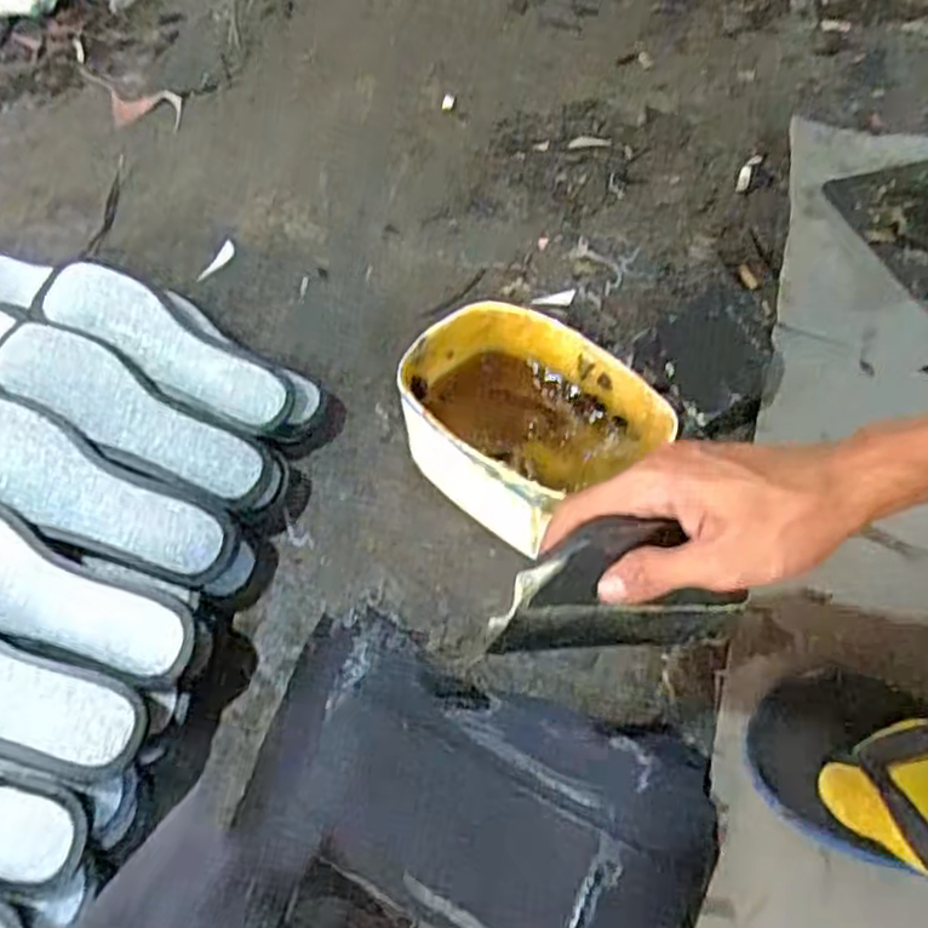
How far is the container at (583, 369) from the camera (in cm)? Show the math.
Edge pixels: (397, 369), (677, 432)
Actual span ≈ 21.4 cm
Span in the image = √((677 - 397)² + (432 - 369)²) = 287 px
Focal length ≈ 840 px
Depth = focal length × actual span / span in the image = 840 × 21.4 / 287 = 62.6 cm
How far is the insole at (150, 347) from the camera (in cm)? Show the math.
Edge pixels: (53, 277), (285, 416)
Actual span ≈ 22.3 cm
Span in the image = √((285 - 53)² + (416 - 277)²) = 270 px
Depth = focal length × actual span / span in the image = 840 × 22.3 / 270 = 69.4 cm
